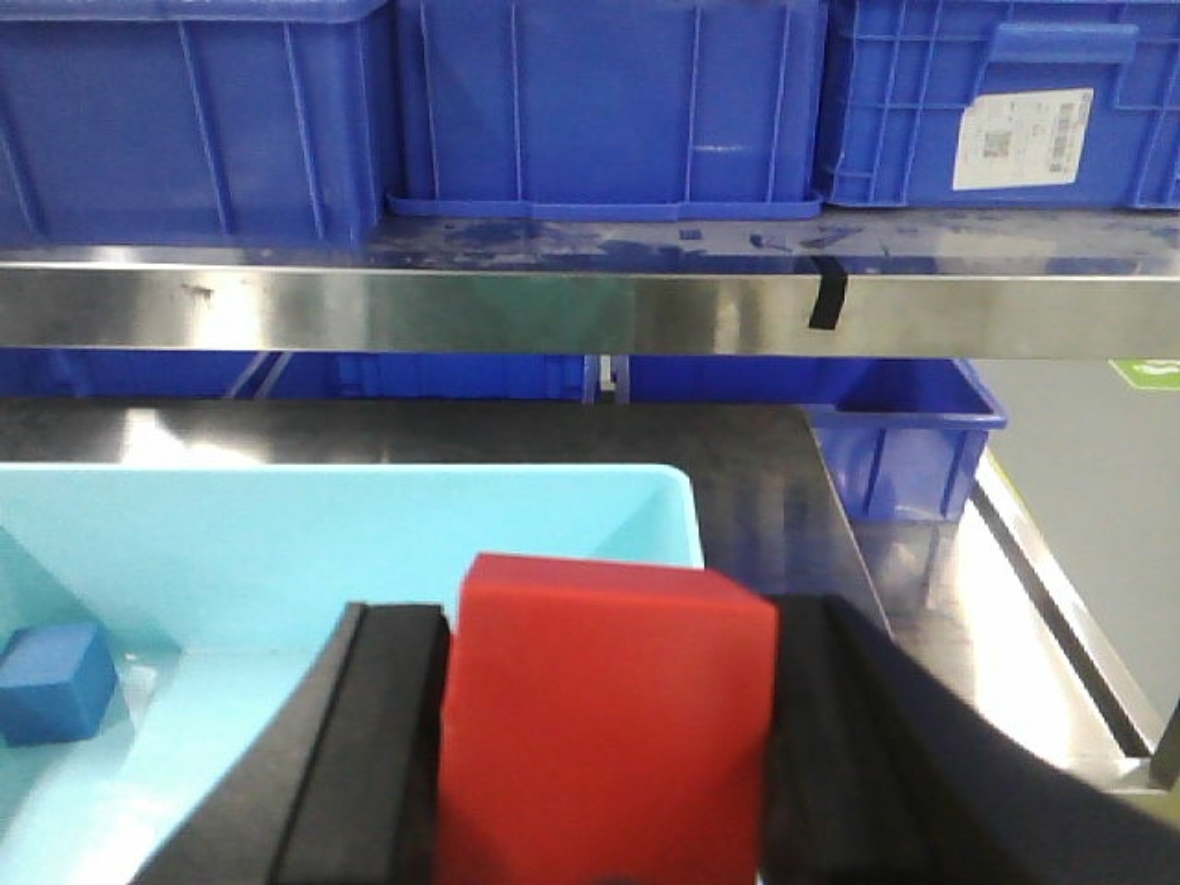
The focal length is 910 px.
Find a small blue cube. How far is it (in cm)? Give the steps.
Position in the image: (54, 677)
Edges: (51, 625), (62, 741)
Size in the image = sqrt((62 - 51)**2 + (741 - 625)**2) = 117 px
Physical size ~ 4.8 cm
Distance from the camera = focal length * physical size / size in the image = 910 * 4.8 / 117 = 37.3 cm
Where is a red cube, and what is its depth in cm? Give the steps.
Position in the image: (605, 712)
Edges: (441, 717), (770, 737)
Size in the image = sqrt((770 - 441)**2 + (737 - 717)**2) = 330 px
Physical size ~ 3.4 cm
Distance from the camera = focal length * physical size / size in the image = 910 * 3.4 / 330 = 9.4 cm
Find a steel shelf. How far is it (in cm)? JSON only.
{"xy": [590, 305], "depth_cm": 59.4}
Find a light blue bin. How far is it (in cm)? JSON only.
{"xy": [369, 507], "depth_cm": 39.7}
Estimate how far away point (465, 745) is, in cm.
9.2
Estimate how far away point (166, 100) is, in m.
0.60
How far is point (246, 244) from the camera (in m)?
0.64
